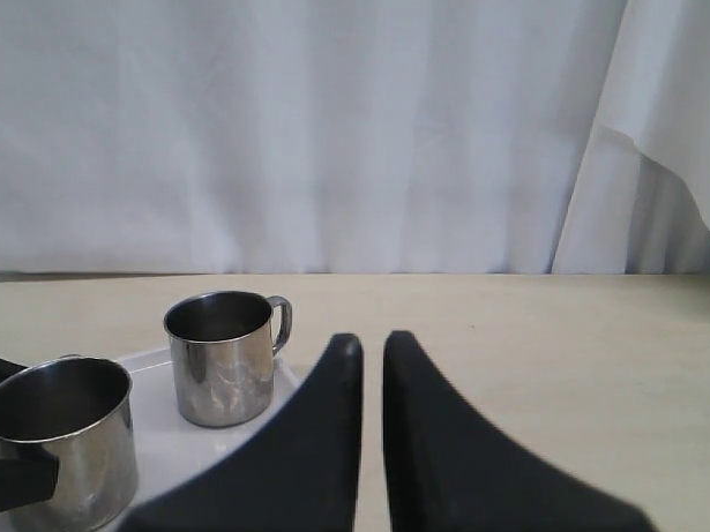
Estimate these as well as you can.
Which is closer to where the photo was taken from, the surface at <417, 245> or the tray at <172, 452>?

tray at <172, 452>

